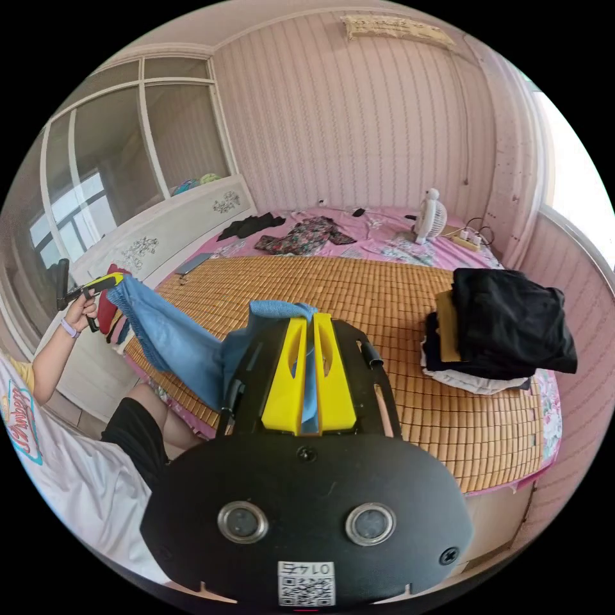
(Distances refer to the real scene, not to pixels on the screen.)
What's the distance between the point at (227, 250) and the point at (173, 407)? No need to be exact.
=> about 1.13 m
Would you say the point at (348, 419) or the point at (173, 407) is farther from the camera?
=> the point at (173, 407)
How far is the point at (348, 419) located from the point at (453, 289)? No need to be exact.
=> about 0.50 m
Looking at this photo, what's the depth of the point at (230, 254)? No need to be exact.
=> about 1.18 m
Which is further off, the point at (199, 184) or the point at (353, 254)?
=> the point at (199, 184)
